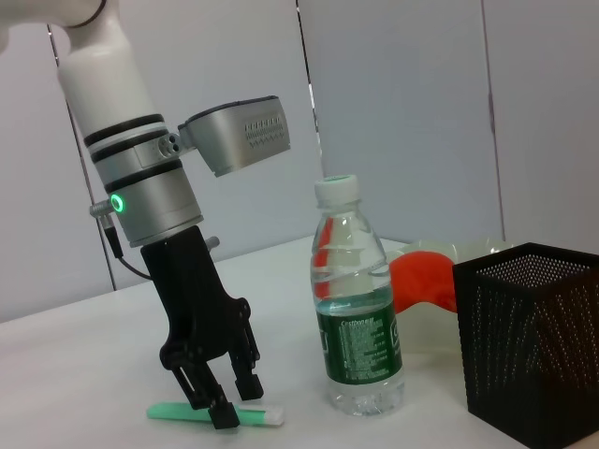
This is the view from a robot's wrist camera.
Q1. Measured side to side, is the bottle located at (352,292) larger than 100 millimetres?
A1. Nope.

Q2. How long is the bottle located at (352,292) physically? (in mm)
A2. I make the bottle located at (352,292) about 179 millimetres.

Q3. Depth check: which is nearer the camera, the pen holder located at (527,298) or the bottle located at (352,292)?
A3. The pen holder is closer.

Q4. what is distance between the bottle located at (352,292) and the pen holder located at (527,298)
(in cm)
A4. 11.9 centimetres or so.

